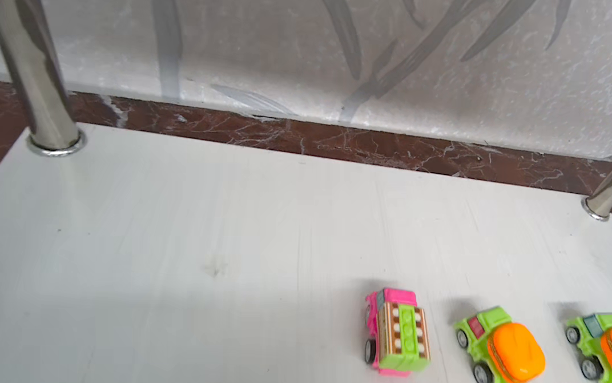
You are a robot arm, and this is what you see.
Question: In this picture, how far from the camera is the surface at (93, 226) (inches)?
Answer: about 10.1 in

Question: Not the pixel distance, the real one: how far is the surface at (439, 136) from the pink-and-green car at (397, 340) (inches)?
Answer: about 15.5 in

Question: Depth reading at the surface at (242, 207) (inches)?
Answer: about 11.1 in

